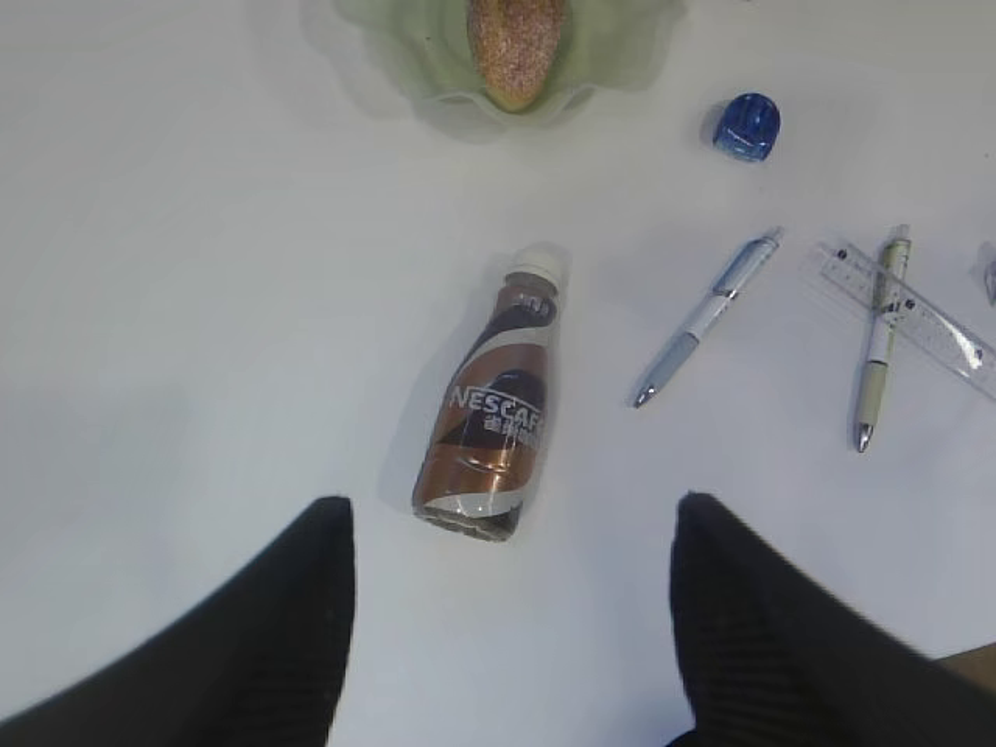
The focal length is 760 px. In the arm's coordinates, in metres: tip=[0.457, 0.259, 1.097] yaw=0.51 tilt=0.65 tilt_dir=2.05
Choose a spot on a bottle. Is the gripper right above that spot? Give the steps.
Bottle: at (478, 473)
Where the gripper would land: (491, 563)
Error right in the picture ≈ -0.007 m
Error up in the picture ≈ 0.043 m
Picture right, in the arm's axes = (cos(yaw), sin(yaw)) = (cos(0.51), sin(0.51)) = (0.873, 0.488)
Picture up, in the arm's axes = (-sin(yaw), cos(yaw)) = (-0.488, 0.873)
Move = error right × picture right + error up × picture up = -0.007 × (0.873, 0.488) + 0.043 × (-0.488, 0.873) = (-0.027, 0.034) m
New position = tip + move = (0.457, 0.259) + (-0.027, 0.034) = (0.430, 0.293) m
Length of the move = √((-0.027)² + 0.034²) = 0.043 m
Lined up (within 0.02 m)? 0.043 ≥ 0.02, so no
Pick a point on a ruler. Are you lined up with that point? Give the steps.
Ruler: at (845, 268)
Where the gripper would land: (491, 563)
Error right in the picture ≈ 0.219 m
Error up in the picture ≈ 0.179 m
Picture right, in the arm's axes = (cos(yaw), sin(yaw)) = (cos(0.51), sin(0.51)) = (0.873, 0.488)
Picture up, in the arm's axes = (-sin(yaw), cos(yaw)) = (-0.488, 0.873)
Move = error right × picture right + error up × picture up = 0.219 × (0.873, 0.488) + 0.179 × (-0.488, 0.873) = (0.104, 0.263) m
New position = tip + move = (0.457, 0.259) + (0.104, 0.263) = (0.561, 0.522) m
Length of the move = √(0.104² + 0.263²) = 0.283 m
Lined up (within 0.02 m)? 0.283 ≥ 0.02, so no
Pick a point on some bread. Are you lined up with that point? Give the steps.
Bread: at (514, 35)
Where the gripper would land: (491, 563)
Error right in the picture ≈ 0.011 m
Error up in the picture ≈ 0.304 m
Picture right, in the arm's axes = (cos(yaw), sin(yaw)) = (cos(0.51), sin(0.51)) = (0.873, 0.488)
Picture up, in the arm's axes = (-sin(yaw), cos(yaw)) = (-0.488, 0.873)
Move = error right × picture right + error up × picture up = 0.011 × (0.873, 0.488) + 0.304 × (-0.488, 0.873) = (-0.139, 0.271) m
New position = tip + move = (0.457, 0.259) + (-0.139, 0.271) = (0.318, 0.530) m
Length of the move = √((-0.139)² + 0.271²) = 0.305 m
Lined up (within 0.02 m)? 0.305 ≥ 0.02, so no
